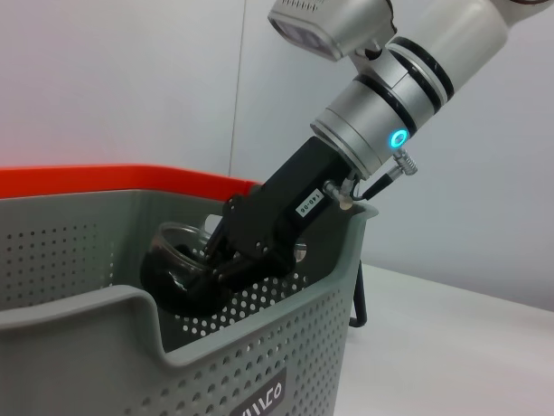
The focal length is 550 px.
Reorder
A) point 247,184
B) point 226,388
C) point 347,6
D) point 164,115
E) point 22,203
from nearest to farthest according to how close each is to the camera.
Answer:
point 226,388, point 347,6, point 22,203, point 247,184, point 164,115

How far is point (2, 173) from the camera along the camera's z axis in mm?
419

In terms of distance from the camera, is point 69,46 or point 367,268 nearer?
point 69,46

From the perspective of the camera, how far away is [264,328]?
0.902 feet

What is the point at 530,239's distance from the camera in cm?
90.1

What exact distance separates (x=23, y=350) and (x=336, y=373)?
295 mm

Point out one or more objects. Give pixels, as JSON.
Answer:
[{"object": "glass teacup", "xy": [178, 270]}]

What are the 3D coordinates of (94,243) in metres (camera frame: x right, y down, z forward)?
(-0.165, 0.032, 0.498)

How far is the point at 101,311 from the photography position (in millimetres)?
183

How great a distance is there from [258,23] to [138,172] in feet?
0.871

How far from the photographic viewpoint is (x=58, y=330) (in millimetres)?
172

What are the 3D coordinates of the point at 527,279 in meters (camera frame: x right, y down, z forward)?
(0.406, 0.117, 0.910)

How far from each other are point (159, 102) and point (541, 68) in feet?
2.026

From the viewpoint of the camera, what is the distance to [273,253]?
409 millimetres

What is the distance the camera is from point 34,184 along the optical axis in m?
0.442

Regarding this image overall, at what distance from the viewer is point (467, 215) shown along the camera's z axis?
36.94 inches

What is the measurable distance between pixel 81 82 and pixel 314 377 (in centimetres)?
31.6

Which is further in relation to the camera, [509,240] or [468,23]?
[509,240]
